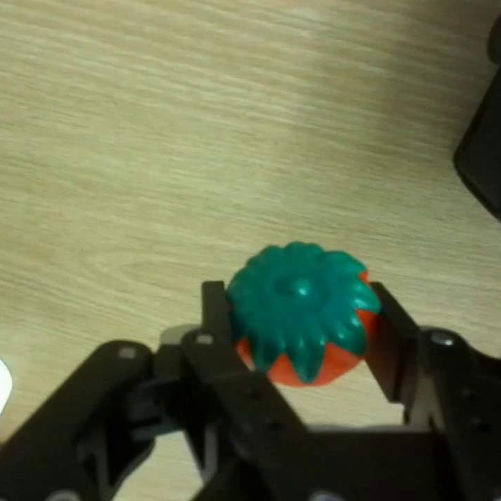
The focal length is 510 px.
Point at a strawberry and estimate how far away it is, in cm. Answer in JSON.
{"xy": [303, 300], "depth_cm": 14.3}
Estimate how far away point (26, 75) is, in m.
0.261
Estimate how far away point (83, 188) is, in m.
0.294
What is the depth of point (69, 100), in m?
0.266
